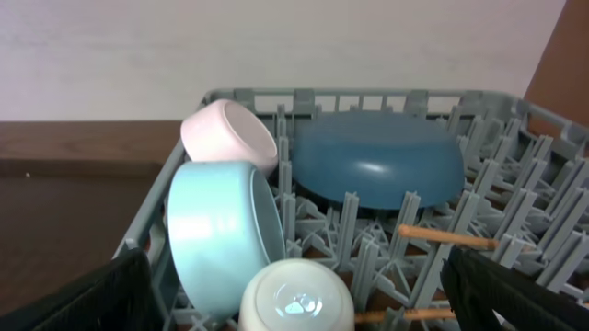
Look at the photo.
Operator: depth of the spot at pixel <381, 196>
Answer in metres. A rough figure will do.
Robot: roughly 0.27 m
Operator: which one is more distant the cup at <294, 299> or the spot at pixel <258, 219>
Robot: the spot at pixel <258, 219>
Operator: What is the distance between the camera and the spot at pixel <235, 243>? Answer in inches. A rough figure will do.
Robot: roughly 7 in
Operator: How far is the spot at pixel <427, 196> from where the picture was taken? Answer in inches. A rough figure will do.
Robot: roughly 11 in
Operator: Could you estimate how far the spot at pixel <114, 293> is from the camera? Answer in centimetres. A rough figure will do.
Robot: roughly 8 cm
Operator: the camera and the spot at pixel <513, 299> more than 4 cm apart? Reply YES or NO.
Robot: YES
